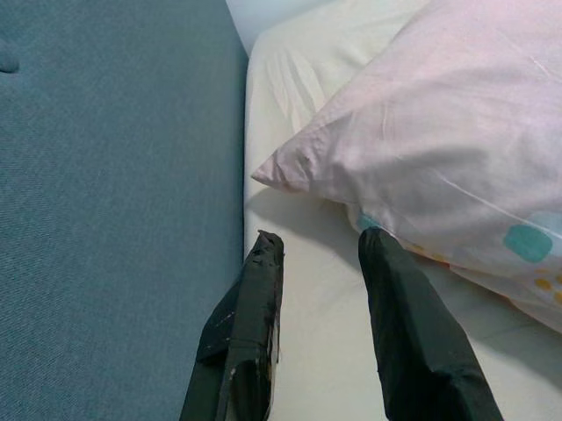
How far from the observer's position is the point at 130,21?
0.322 metres

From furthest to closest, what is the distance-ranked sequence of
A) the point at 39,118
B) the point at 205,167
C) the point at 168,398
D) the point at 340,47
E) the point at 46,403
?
the point at 340,47, the point at 205,167, the point at 168,398, the point at 39,118, the point at 46,403

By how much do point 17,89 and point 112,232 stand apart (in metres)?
0.093

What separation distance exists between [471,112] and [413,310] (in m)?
0.214

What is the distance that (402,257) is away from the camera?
85 mm

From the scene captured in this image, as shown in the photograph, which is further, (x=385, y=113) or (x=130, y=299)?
(x=385, y=113)

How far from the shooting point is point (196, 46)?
0.479 metres

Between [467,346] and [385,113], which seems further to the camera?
[385,113]

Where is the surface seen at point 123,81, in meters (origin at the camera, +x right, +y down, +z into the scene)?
(-0.129, -0.101, 0.284)

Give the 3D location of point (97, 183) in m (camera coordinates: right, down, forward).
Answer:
(-0.118, -0.015, 0.224)

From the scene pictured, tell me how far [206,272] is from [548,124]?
27.7 centimetres

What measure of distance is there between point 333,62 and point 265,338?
0.602 metres

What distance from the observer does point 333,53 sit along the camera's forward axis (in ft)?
2.040

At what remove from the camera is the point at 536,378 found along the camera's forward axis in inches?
9.76

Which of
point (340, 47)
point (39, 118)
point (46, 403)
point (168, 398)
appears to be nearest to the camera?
point (46, 403)

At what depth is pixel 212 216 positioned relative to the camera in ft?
1.230

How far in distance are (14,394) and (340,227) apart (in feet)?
0.963

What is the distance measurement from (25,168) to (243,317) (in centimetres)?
17.1

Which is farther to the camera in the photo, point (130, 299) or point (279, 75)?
point (279, 75)

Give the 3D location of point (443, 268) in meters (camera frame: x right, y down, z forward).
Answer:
(0.136, 0.052, 0.309)

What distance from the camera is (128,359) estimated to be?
21.1 cm

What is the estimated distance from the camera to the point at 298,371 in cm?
31.0

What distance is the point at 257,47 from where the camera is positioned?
752mm
